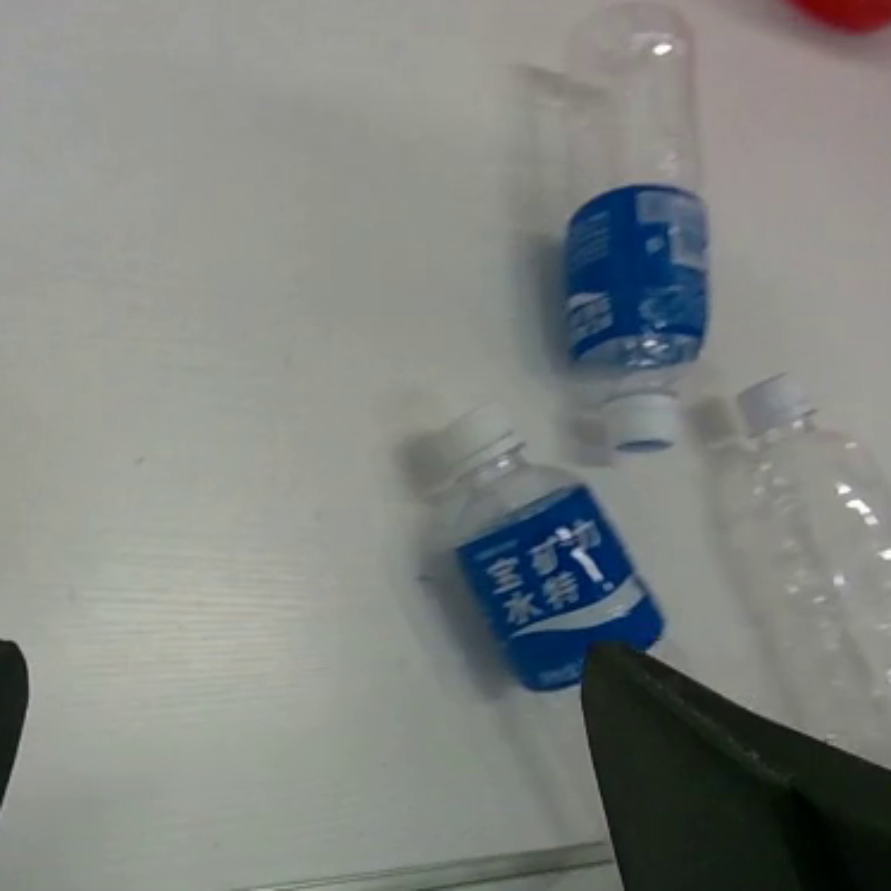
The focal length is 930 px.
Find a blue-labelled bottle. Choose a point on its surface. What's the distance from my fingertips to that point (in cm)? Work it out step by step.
Where the fingertips would meet: pixel (300, 661), depth ≈ 14.9 cm
Blue-labelled bottle: pixel (634, 241), depth ≈ 40.5 cm
Ahead = object depth - fingertip depth = 40.5 - 14.9 = 25.6 cm
Right of the fingertips ≈ 13.6 cm
Down from the fingertips ≈ -15.5 cm
Distance = sqrt(ahead^2 + right^2 + down^2) = sqrt(25.6^2 + 13.6^2 + (-15.5)^2) = 32.9 cm
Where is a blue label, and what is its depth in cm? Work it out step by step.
Position in the image: (551, 575)
Edge pixels: (491, 629), (628, 557)
Size in pixels = sqrt((628 - 491)^2 + (629 - 557)^2) = 155 px
Actual size ≈ 6.0 cm
Depth = focal length * actual size / size in pixels = 930 * 6.0 / 155 = 36.0 cm
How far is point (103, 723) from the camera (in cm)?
32.8
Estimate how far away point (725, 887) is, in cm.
9.6
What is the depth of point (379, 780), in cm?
36.9
